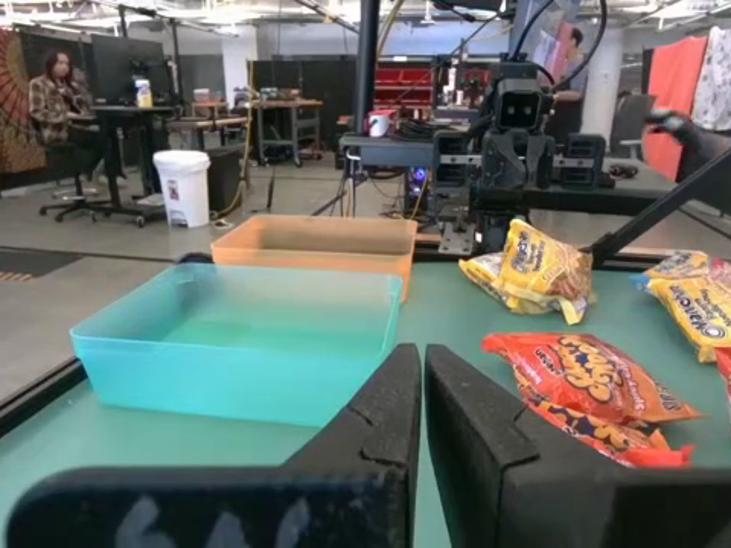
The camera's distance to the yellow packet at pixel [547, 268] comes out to 571 millimeters.
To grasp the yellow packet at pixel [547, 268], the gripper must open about 111 millimeters.
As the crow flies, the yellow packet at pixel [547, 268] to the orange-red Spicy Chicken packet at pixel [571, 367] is 213 millimeters.
